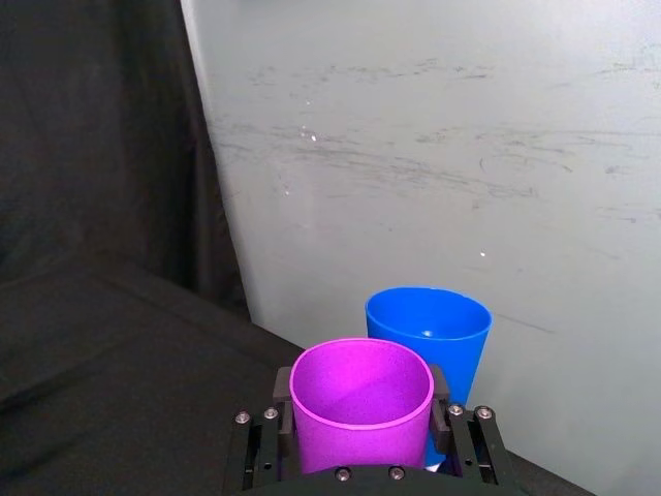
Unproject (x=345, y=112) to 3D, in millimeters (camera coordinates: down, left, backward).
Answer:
(-220, -25, -654)

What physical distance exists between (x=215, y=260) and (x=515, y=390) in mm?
675

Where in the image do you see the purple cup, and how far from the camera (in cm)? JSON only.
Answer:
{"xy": [362, 397], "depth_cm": 17.1}

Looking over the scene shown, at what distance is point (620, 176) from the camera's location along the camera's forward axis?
0.438 m

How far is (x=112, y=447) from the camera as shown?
35.7 centimetres

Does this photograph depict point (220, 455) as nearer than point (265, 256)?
Yes

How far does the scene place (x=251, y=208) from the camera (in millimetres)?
924

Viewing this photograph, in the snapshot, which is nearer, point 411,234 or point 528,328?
point 528,328

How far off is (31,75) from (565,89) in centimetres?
76.5

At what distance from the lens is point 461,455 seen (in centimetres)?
12.5

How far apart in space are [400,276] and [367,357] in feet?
1.782

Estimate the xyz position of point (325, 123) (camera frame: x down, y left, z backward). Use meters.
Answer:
(-0.213, 0.007, -0.692)

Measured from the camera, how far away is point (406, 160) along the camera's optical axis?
2.007 feet

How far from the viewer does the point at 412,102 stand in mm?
571

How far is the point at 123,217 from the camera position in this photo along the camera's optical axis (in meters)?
0.789

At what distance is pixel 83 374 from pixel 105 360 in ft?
0.090

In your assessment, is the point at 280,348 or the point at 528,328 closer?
the point at 280,348

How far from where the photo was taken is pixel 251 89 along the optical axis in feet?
2.578
